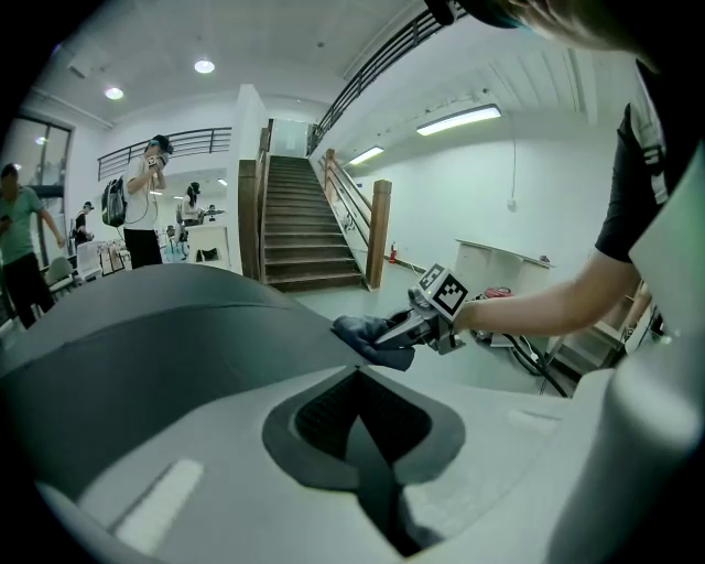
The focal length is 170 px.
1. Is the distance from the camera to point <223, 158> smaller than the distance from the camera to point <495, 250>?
no
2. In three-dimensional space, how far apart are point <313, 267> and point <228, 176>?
1.33 m
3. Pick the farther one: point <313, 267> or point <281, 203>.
point <281, 203>
